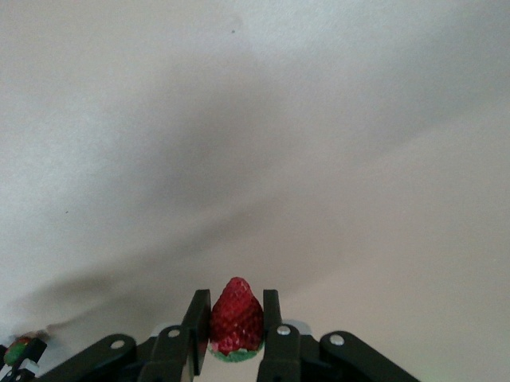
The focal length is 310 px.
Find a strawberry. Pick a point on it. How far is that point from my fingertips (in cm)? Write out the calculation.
Where the fingertips would meet: at (236, 304), depth ≈ 16.4 cm
Strawberry: at (236, 322), depth ≈ 13.5 cm
Forward = object depth - fingertip depth = 13.5 - 16.4 = -2.9 cm
Right of the fingertips ≈ 0.2 cm
Down from the fingertips ≈ -0.2 cm
Distance = sqrt(forward^2 + right^2 + down^2) = sqrt((-2.9)^2 + 0.2^2 + (-0.2)^2) = 2.9 cm
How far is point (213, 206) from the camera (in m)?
0.317
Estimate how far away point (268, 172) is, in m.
0.300
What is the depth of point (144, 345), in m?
0.116
